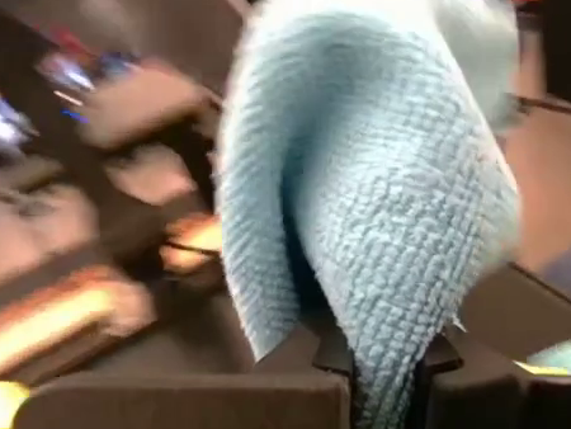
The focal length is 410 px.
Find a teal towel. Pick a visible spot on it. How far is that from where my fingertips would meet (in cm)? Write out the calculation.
Where the fingertips would meet: at (365, 295), depth ≈ 11.0 cm
Teal towel: at (390, 353), depth ≈ 7.1 cm
Ahead = object depth − fingertip depth = 7.1 − 11.0 = -3.9 cm
Right of the fingertips ≈ 0.1 cm
Down from the fingertips ≈ 0.3 cm
Distance = √(ahead² + right² + down²) = √((-3.9)² + 0.1² + 0.3²) = 3.9 cm
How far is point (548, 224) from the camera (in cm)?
155.4
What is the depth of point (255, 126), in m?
0.083
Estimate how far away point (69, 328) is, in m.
0.574
